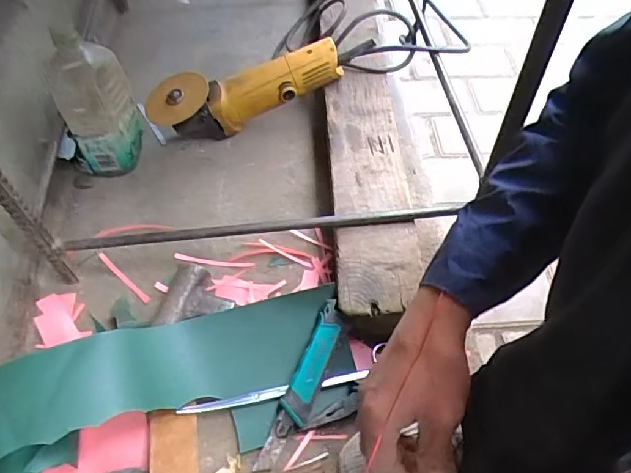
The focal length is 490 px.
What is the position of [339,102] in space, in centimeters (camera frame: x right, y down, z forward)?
(3.4, -19.6, 71.1)

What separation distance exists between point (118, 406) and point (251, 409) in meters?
0.132

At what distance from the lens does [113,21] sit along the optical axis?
1.028 meters

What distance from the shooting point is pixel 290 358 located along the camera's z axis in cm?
52.7

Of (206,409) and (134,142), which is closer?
(206,409)

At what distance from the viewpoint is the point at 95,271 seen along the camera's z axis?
2.072ft

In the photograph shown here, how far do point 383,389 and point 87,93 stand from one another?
52.0 centimetres

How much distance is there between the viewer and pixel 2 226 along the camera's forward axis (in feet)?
1.812

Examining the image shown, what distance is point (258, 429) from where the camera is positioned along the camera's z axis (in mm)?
506

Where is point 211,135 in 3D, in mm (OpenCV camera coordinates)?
(-161, -156, 754)

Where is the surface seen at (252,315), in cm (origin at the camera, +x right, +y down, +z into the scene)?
(-7.0, 8.7, 53.6)

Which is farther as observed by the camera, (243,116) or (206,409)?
(243,116)

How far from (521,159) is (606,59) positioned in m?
0.085

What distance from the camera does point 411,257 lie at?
55.4cm

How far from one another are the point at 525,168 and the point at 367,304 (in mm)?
226

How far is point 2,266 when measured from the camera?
1.781 ft

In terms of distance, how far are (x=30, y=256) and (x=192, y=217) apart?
0.659 feet

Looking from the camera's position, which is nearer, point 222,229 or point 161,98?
point 222,229

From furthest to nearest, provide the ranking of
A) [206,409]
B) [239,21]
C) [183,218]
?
[239,21], [183,218], [206,409]

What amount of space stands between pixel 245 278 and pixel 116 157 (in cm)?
26.9

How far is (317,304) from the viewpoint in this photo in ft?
1.760

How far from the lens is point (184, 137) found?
2.476 ft

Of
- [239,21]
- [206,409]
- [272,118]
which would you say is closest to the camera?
[206,409]
